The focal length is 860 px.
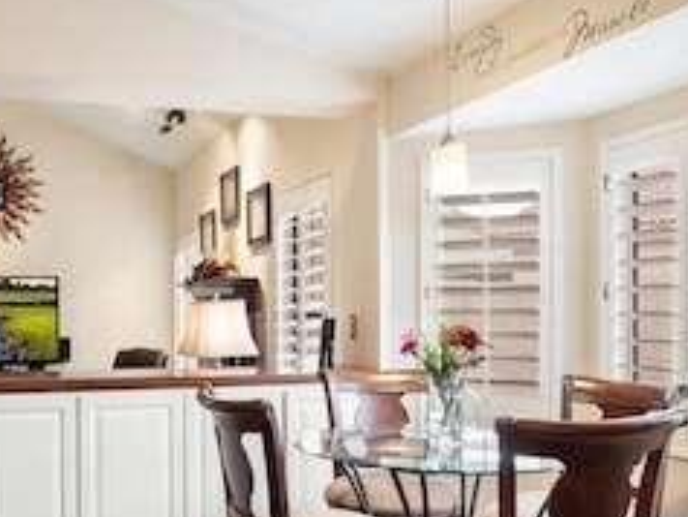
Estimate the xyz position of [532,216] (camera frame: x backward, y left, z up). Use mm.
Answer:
(-4127, -843, 181)

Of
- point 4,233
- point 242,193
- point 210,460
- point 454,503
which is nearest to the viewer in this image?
point 454,503

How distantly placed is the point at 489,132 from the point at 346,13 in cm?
91

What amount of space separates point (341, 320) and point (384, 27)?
4.97ft

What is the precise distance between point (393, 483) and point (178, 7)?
7.78 feet

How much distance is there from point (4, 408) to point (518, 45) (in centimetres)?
247

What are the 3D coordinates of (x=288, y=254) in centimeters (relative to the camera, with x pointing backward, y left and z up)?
(-536, 36, 2)

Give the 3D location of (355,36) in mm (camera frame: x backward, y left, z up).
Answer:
(-4021, -30, 994)

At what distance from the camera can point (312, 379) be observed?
385 centimetres

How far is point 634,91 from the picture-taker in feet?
11.9

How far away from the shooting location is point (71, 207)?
27.6ft

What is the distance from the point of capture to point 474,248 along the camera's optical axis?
423cm

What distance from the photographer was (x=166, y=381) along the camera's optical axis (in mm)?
3577

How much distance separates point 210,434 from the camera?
143 inches

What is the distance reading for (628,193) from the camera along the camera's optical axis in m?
3.84

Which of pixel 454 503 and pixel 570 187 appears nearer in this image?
pixel 454 503

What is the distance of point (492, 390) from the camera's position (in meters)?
4.13

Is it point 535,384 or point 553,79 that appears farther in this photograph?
point 535,384

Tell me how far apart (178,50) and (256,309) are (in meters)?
2.09

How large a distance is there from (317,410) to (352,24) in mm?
1717

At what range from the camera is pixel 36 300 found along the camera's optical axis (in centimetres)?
811

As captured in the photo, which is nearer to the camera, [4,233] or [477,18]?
[477,18]

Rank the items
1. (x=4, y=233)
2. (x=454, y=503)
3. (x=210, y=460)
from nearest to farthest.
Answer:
(x=454, y=503) < (x=210, y=460) < (x=4, y=233)
